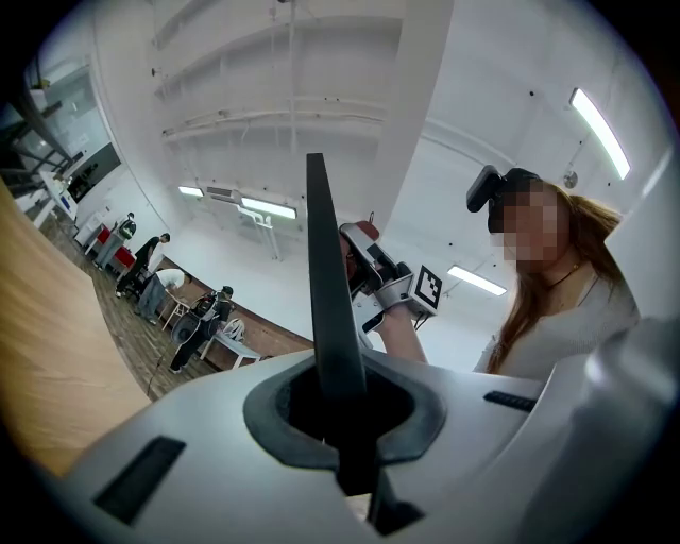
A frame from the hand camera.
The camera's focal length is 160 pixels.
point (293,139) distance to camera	208.7 cm
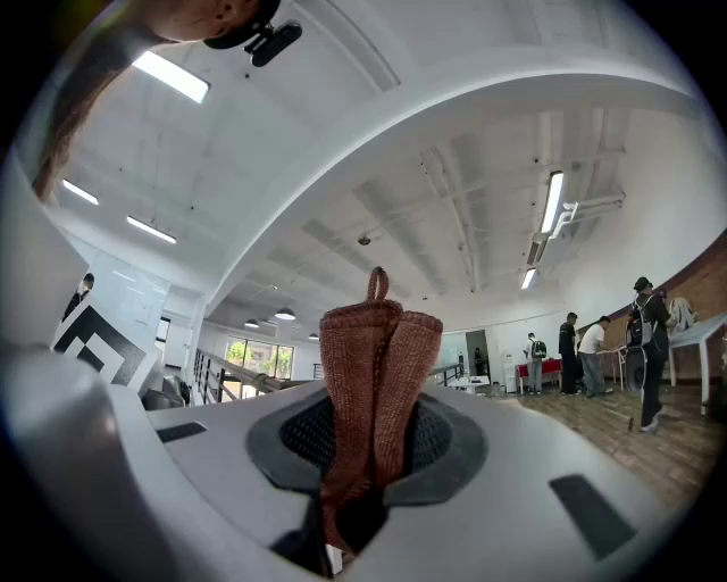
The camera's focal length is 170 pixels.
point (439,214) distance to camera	298.1 cm
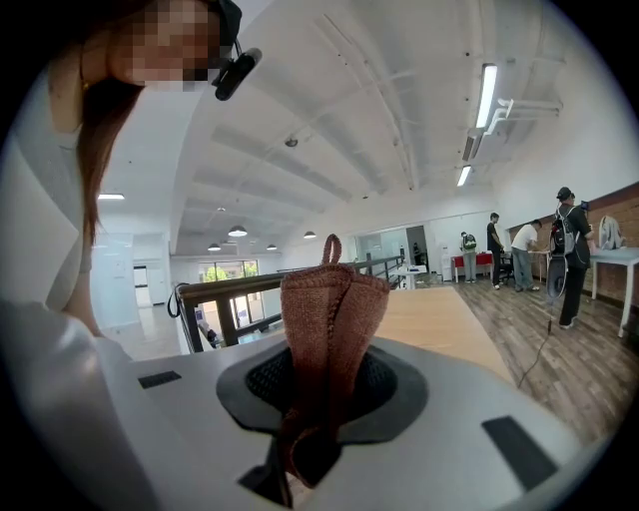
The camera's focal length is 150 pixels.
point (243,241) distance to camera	791.6 cm
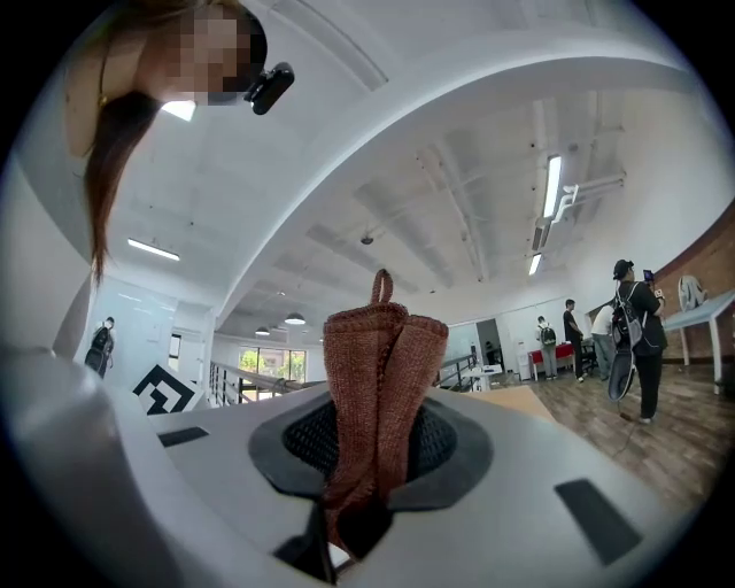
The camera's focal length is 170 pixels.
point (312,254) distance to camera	445.3 cm
